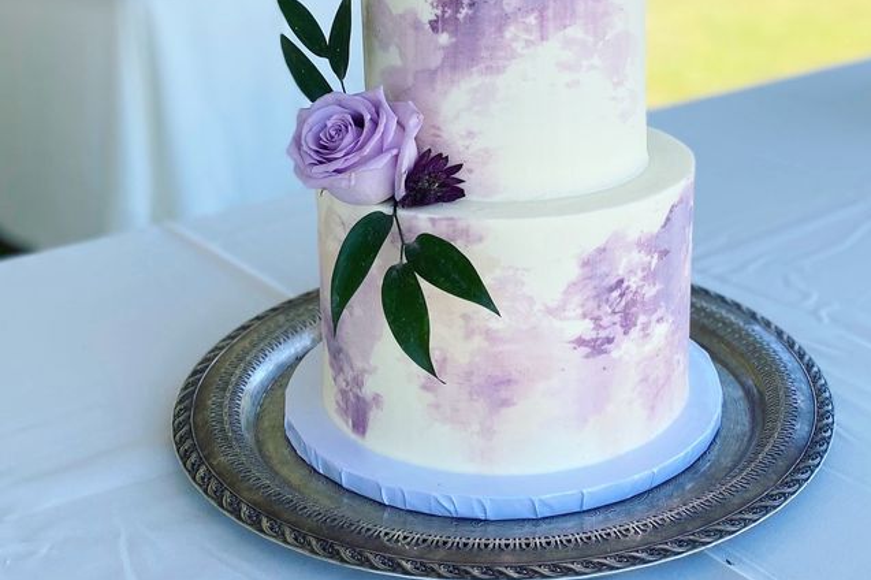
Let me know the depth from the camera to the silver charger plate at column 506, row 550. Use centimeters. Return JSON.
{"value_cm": 81.3}
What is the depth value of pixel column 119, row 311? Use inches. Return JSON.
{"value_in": 43.9}
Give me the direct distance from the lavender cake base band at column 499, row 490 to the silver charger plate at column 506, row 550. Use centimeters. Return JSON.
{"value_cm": 5.7}
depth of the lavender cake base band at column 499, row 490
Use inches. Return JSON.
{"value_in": 34.2}
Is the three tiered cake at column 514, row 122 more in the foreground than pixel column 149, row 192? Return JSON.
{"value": true}
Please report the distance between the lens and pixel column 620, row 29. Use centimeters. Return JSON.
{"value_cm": 90.5}
